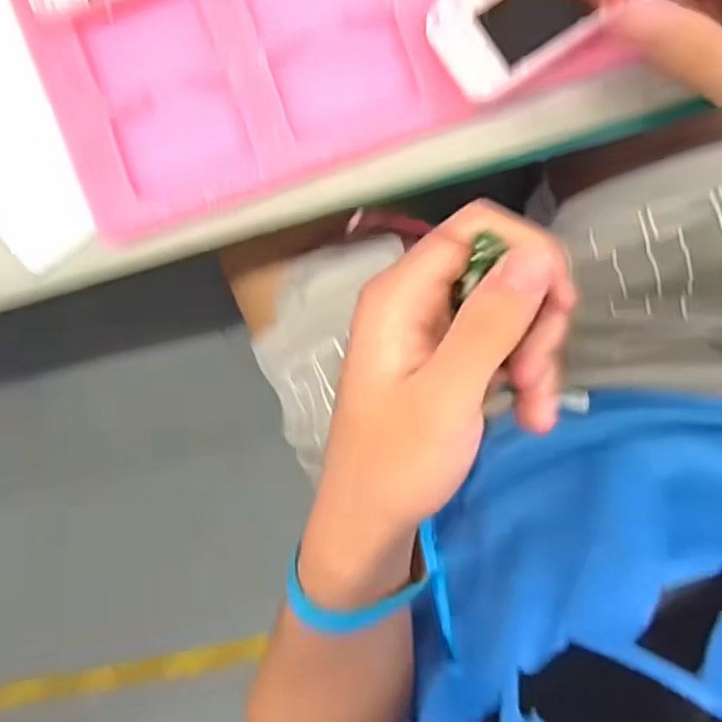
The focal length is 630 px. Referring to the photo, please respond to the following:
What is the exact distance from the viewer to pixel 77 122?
0.315 m

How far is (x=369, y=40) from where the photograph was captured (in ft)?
0.962

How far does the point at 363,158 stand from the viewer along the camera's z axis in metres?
0.304

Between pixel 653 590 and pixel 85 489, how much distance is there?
1.373 meters

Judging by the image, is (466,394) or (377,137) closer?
(466,394)

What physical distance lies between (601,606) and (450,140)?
0.752 ft

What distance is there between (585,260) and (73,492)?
1272 millimetres

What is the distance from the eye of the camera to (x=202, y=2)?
11.70 inches

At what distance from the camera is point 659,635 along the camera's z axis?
0.849 feet

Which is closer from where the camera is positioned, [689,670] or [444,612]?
[689,670]

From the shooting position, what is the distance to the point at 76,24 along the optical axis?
0.992ft

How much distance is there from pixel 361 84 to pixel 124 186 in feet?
0.429

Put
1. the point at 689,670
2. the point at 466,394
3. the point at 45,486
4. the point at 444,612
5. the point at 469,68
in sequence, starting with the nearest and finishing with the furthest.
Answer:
the point at 466,394 → the point at 689,670 → the point at 469,68 → the point at 444,612 → the point at 45,486

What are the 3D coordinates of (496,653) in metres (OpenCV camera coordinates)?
(0.068, 0.143, 0.321)

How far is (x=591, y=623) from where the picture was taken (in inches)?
11.38

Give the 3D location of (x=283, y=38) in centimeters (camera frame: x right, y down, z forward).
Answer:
(-3.7, -15.7, 29.8)

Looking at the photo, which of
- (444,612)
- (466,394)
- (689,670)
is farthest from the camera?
(444,612)

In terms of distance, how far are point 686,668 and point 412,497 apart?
0.404 feet

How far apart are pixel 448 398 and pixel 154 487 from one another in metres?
1.472

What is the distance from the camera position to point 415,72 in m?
0.292

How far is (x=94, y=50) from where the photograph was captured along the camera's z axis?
0.306 metres

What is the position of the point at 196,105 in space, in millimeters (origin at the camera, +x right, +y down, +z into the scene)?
(-80, -127, 307)

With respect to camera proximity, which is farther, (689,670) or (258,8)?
(258,8)
